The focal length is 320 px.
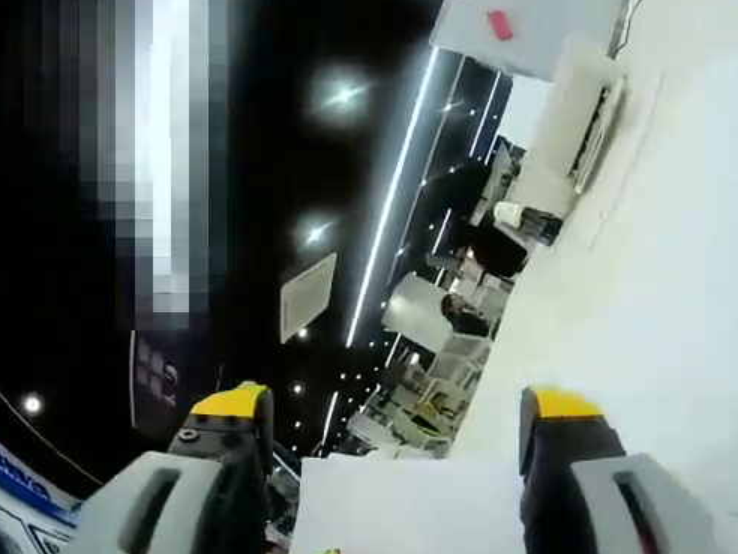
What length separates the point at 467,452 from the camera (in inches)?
17.29

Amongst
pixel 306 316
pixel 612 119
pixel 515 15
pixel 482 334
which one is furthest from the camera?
pixel 306 316

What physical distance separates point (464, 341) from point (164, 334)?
2766mm

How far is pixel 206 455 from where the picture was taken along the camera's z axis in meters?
0.064

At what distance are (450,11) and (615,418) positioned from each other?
1183 millimetres

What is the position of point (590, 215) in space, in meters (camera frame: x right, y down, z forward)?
(0.365, -0.096, 0.423)

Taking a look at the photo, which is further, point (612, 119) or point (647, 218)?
point (612, 119)

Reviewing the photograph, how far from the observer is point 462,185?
122.42 inches

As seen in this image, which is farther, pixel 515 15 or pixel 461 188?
pixel 461 188

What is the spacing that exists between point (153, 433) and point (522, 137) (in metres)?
1.516

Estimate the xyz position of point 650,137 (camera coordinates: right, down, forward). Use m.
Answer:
(0.329, -0.158, 0.232)

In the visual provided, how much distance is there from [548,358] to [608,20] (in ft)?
3.459

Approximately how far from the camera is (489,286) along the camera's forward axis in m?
3.516

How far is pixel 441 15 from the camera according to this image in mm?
789

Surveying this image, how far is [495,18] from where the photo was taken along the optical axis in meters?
0.707

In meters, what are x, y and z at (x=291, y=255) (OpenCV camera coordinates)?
(-0.825, -0.215, 3.297)

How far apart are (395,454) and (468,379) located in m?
1.974

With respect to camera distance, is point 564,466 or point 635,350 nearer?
point 564,466

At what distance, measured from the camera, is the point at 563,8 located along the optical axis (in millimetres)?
574

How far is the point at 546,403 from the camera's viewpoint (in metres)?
0.088

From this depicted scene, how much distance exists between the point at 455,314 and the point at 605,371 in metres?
2.817

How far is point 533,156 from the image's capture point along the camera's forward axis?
0.568 metres

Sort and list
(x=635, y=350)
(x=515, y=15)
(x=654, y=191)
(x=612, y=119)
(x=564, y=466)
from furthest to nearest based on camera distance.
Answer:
1. (x=515, y=15)
2. (x=612, y=119)
3. (x=654, y=191)
4. (x=635, y=350)
5. (x=564, y=466)
